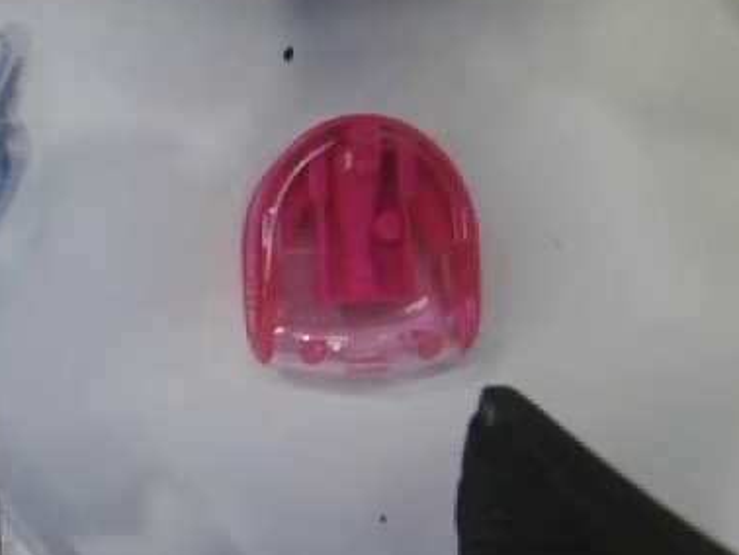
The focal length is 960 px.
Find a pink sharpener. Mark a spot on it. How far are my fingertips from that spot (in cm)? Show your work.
Where the fingertips would meet: at (224, 417), depth ≈ 12.1 cm
Pink sharpener: at (362, 274), depth ≈ 15.1 cm
Forward = object depth − fingertip depth = 15.1 − 12.1 = 3.0 cm
Right of the fingertips ≈ 2.1 cm
Down from the fingertips ≈ -1.6 cm
Distance = √(forward² + right² + down²) = √(3.0² + 2.1² + (-1.6)²) = 4.0 cm
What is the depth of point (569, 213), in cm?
17.3
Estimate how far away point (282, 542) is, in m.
0.16
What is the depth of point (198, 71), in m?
0.17
